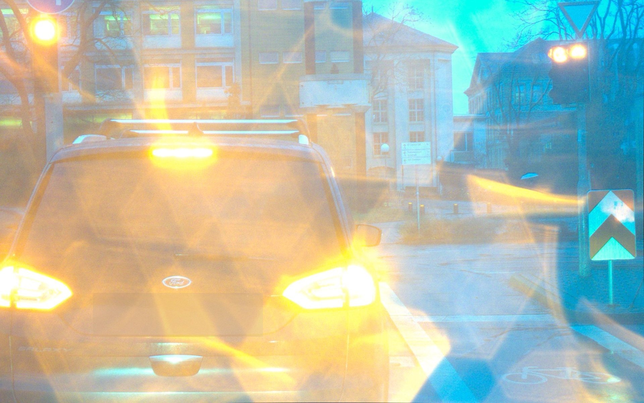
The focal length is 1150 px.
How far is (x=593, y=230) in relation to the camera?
12456 mm

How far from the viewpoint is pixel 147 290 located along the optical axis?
4.71m

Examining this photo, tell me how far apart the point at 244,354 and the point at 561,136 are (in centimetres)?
845

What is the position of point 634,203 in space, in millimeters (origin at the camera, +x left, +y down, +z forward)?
(-3376, 63, 12350)

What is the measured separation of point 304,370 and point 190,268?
2.06 ft

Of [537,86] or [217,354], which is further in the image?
[537,86]

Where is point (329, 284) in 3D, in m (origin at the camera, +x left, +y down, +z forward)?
(-0.04, 0.36, 4.77)

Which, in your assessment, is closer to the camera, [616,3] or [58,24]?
[58,24]

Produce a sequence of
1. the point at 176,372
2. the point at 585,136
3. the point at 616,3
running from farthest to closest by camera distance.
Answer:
the point at 616,3, the point at 585,136, the point at 176,372

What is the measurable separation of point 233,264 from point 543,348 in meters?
8.30

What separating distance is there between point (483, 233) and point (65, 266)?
8359 millimetres

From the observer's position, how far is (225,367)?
4.70 m

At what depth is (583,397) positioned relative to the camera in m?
12.3

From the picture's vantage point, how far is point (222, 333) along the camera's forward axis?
467 cm

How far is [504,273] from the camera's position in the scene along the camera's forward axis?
12652mm

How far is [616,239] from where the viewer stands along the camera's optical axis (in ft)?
40.6

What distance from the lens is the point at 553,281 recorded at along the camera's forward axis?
12501 millimetres

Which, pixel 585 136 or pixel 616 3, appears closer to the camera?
pixel 585 136

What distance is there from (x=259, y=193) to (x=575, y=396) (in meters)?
8.45

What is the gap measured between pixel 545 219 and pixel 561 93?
4.47ft

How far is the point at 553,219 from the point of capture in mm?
12536

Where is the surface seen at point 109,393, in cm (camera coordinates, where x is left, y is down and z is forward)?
(86, 79, 469)

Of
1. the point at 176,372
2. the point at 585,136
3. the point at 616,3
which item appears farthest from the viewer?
the point at 616,3
